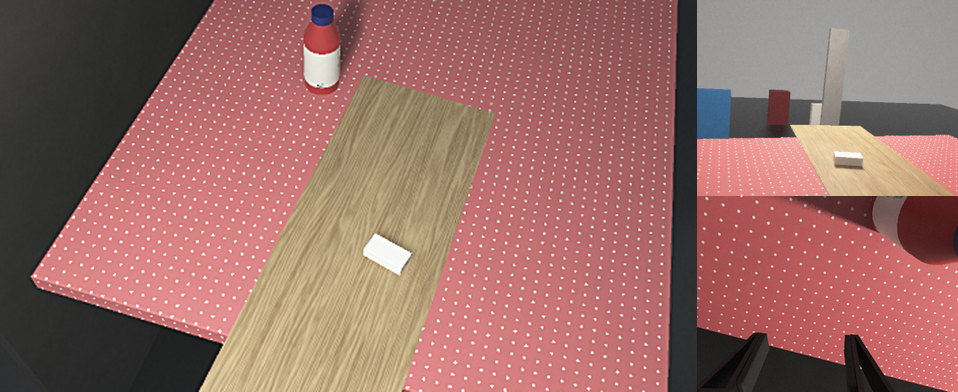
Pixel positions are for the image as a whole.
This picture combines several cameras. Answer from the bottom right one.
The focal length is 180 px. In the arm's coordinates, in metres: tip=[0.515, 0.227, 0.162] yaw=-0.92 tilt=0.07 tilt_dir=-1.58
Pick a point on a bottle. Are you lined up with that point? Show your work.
Bottle: at (919, 225)
Spot straight below the gripper: (814, 252)
Offset right in the picture: about 0.058 m
Offset up in the picture: about 0.044 m
Picture right, in the arm's axes = (cos(yaw), sin(yaw)) = (cos(-0.92), sin(-0.92)) = (0.606, -0.796)
Picture up, in the arm's axes = (-sin(yaw), cos(yaw)) = (0.796, 0.606)
Move = offset right * picture right + offset up * picture up = 0.058 * (0.606, -0.796) + 0.044 * (0.796, 0.606) = (0.070, -0.020) m
New position = tip + move = (0.515, 0.227) + (0.070, -0.020) = (0.585, 0.207) m
Distance to move = sqrt(0.070^2 + (-0.020)^2) = 0.073 m
Lined up (within 0.02 m)? 0.073 >= 0.02, so no
